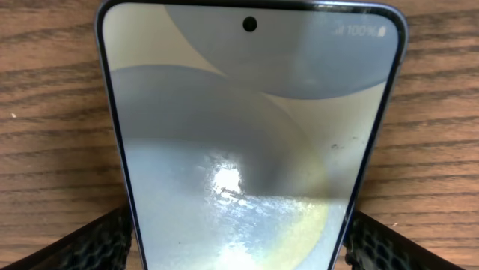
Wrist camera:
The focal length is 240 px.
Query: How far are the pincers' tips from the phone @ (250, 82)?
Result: about 2.2 in
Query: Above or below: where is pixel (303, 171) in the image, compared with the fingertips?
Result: above
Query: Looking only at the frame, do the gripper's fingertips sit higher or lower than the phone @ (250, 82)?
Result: lower
